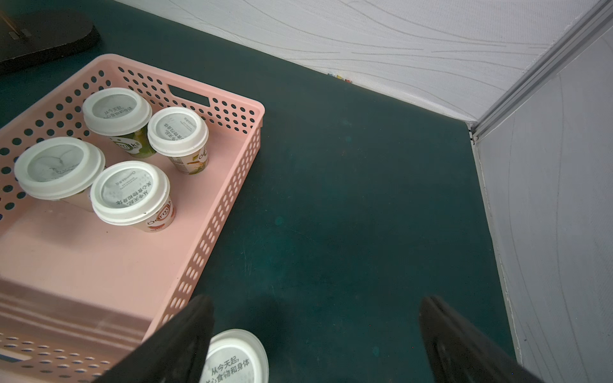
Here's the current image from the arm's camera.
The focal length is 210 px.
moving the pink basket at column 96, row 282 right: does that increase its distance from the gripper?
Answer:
no
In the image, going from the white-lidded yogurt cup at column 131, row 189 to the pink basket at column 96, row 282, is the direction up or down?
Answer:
down
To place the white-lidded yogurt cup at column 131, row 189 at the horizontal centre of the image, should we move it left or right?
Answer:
right
